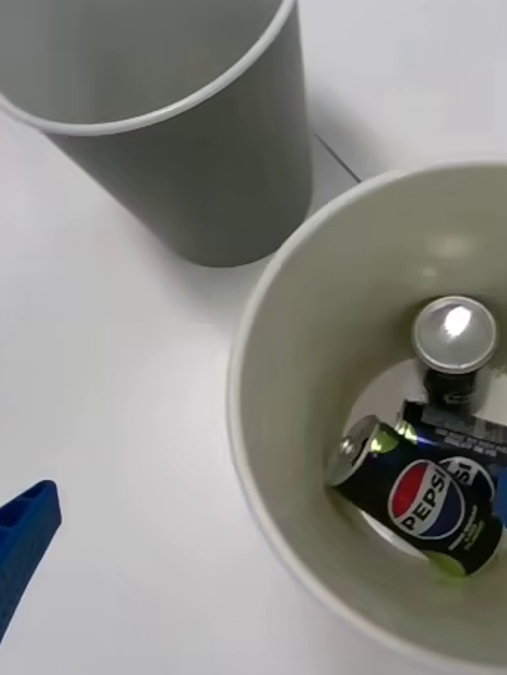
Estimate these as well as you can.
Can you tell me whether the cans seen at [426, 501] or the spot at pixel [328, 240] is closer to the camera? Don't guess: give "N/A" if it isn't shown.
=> The spot at pixel [328, 240].
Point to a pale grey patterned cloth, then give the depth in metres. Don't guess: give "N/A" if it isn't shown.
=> N/A
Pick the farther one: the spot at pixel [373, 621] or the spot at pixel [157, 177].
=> The spot at pixel [157, 177].
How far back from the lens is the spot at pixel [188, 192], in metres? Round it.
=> 0.38 metres.
